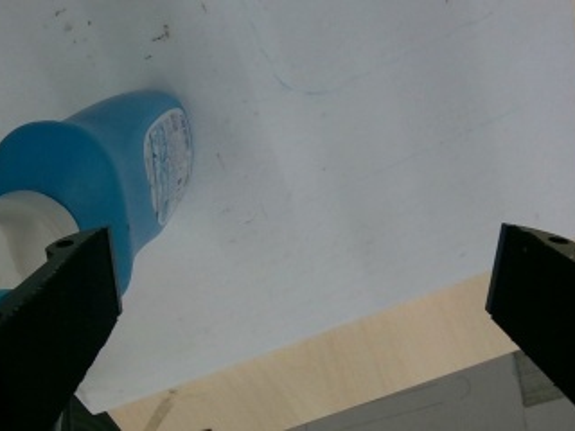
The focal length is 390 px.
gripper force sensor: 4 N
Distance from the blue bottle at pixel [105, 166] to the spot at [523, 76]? Approximately 29.2 centimeters.
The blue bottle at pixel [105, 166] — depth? Approximately 13.9 centimeters.
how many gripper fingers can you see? Two.
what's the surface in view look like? It's a scuffed white surface with a strip of light wood along its edge.
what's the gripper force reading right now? The gripper force sensor reads 4 N.
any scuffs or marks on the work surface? Yes, several.
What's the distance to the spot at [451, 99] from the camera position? Approximately 29.3 centimeters.
